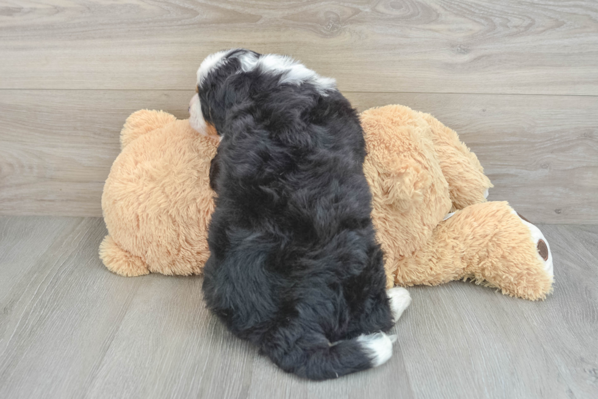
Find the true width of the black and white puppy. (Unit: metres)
About 0.182 meters.

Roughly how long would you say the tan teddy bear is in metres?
About 0.575 meters.

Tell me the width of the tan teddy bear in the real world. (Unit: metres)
About 0.228 meters.

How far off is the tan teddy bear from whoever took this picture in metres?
About 0.717 meters.

